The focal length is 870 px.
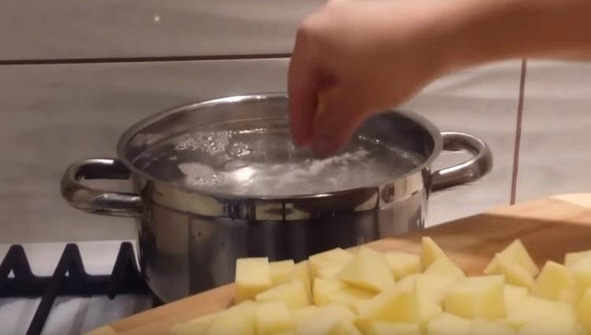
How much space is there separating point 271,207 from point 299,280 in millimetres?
50

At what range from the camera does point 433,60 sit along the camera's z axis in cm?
56

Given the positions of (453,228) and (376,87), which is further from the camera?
(453,228)

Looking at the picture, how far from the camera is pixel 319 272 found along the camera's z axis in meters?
0.55

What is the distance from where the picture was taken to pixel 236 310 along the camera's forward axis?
0.53 m

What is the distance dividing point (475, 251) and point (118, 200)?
0.85 ft

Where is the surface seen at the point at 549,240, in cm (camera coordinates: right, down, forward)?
(19, 5, 64)

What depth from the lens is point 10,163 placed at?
0.79 metres

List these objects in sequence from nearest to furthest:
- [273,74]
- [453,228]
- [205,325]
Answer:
1. [205,325]
2. [453,228]
3. [273,74]

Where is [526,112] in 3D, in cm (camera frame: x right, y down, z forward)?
(22, -5, 82)

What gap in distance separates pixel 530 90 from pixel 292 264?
360mm

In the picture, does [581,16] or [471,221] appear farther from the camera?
[471,221]

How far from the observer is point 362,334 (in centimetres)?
51

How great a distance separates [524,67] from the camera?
804 millimetres

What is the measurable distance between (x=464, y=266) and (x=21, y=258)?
0.37 m

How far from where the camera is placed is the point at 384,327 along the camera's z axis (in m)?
0.51

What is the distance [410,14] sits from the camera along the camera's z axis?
0.55 metres

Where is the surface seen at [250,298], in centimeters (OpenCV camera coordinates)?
(-3, 8, 55)

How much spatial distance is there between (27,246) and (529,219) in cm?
45

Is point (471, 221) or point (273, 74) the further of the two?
point (273, 74)

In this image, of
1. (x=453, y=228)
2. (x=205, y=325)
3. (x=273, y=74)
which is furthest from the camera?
(x=273, y=74)

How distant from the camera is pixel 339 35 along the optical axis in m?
0.55

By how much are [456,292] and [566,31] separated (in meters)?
0.18
